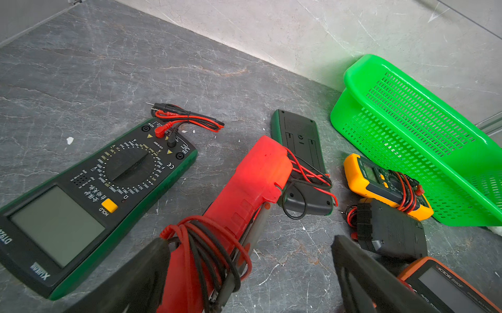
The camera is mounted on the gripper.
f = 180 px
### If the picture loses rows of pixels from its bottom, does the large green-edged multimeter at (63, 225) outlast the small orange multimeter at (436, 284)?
yes

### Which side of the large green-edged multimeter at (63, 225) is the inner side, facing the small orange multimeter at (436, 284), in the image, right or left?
right

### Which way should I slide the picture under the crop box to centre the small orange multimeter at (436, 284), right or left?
left

